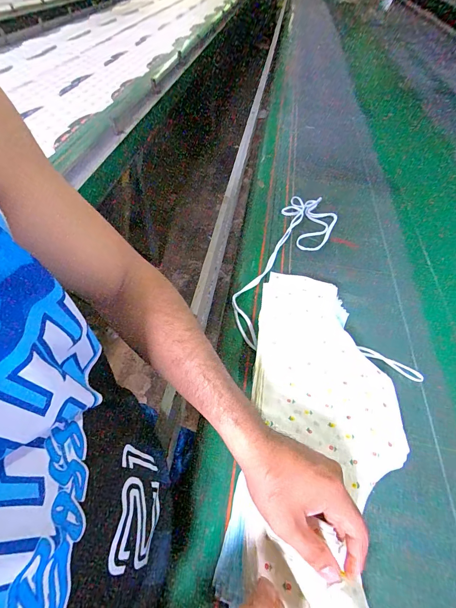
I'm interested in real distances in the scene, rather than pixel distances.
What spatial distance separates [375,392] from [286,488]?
230mm

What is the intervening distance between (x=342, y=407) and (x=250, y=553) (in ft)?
0.682

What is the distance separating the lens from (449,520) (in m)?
0.396

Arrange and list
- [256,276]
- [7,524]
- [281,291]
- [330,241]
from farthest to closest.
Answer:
[330,241] > [256,276] > [281,291] > [7,524]

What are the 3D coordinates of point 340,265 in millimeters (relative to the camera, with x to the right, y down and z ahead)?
(260, -89, 720)

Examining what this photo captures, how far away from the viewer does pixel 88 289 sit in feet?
1.004

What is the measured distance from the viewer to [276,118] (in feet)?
3.244

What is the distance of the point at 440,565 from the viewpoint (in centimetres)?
36.9

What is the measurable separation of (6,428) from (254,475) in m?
0.211

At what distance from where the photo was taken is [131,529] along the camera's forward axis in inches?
10.74

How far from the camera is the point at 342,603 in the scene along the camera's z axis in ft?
0.949

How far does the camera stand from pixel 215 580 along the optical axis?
1.148 feet

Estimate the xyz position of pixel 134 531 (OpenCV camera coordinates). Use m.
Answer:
(-0.082, 0.201, 0.275)

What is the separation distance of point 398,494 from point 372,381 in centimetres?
14.7

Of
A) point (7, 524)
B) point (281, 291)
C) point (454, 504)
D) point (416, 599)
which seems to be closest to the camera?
point (7, 524)

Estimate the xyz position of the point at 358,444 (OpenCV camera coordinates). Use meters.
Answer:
(0.166, 0.179, 0.397)

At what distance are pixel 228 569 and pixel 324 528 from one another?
0.451 feet

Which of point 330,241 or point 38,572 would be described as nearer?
point 38,572

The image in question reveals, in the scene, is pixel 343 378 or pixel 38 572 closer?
pixel 38 572

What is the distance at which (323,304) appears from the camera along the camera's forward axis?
545mm

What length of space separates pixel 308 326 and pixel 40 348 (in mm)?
405

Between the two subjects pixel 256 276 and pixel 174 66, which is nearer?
pixel 256 276

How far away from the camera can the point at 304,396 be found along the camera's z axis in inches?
17.29
